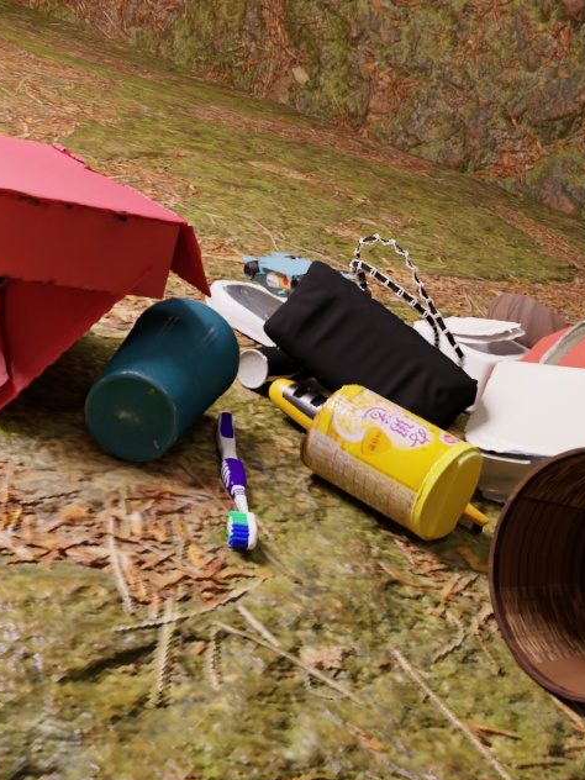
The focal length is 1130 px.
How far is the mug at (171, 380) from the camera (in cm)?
72.4
